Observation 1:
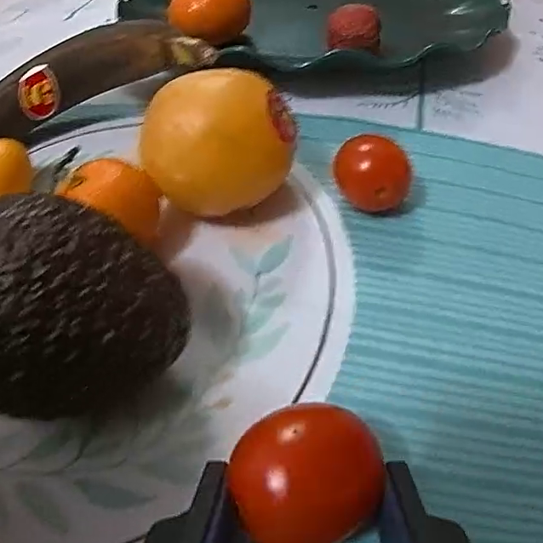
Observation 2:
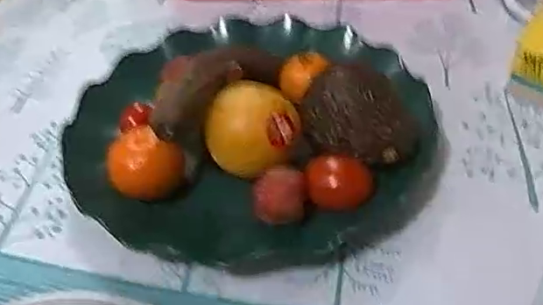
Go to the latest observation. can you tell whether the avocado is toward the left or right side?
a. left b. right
b
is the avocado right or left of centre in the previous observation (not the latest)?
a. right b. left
b
